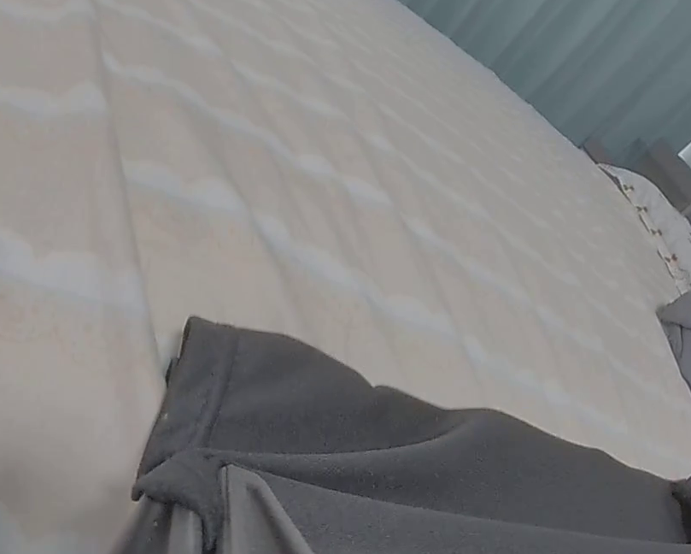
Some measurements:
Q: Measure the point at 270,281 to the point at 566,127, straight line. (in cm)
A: 186.7 cm
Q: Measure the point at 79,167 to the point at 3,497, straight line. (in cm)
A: 12.1 cm
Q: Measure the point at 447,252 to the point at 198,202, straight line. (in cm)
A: 18.2 cm
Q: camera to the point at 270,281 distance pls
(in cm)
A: 18.1 cm
